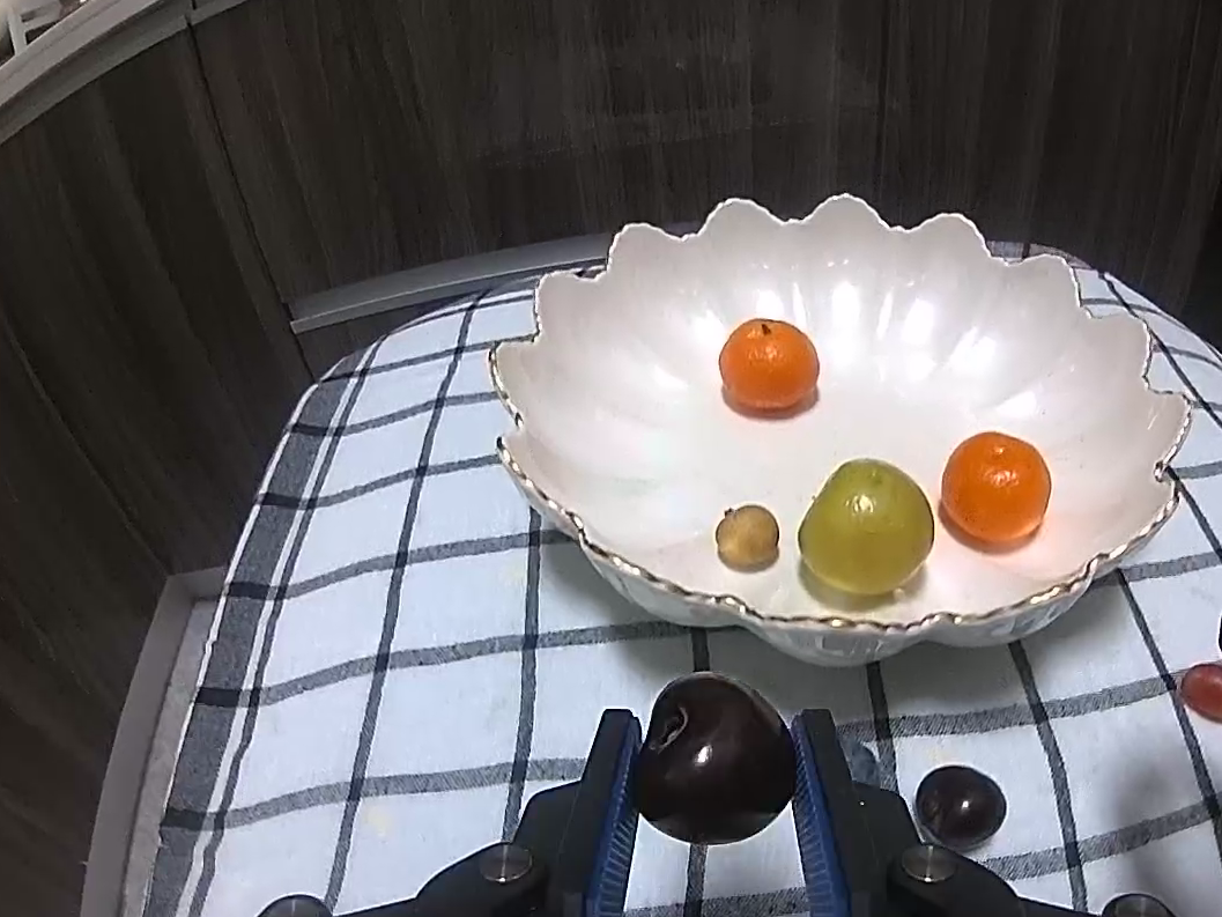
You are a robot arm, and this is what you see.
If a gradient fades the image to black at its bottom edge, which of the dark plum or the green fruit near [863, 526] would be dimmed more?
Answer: The dark plum
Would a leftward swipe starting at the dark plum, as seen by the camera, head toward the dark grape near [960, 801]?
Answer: No
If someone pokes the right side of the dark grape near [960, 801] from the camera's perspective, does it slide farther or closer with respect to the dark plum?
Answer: Closer
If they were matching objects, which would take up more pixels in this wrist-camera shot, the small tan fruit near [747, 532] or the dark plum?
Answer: The dark plum
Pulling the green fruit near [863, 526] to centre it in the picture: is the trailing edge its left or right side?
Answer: Right
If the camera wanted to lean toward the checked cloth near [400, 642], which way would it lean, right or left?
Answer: Left
